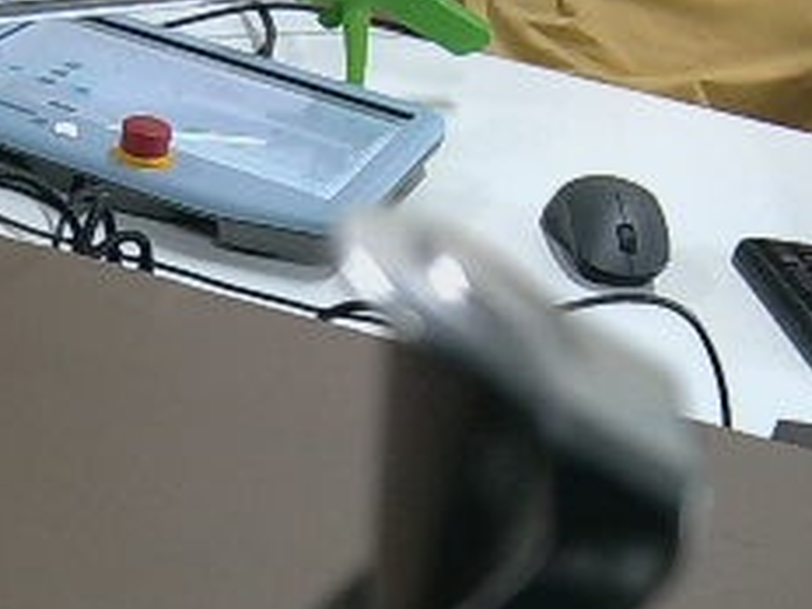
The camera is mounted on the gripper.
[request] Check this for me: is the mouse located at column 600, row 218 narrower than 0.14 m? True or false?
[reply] True
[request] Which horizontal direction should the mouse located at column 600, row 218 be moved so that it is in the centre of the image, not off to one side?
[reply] Left
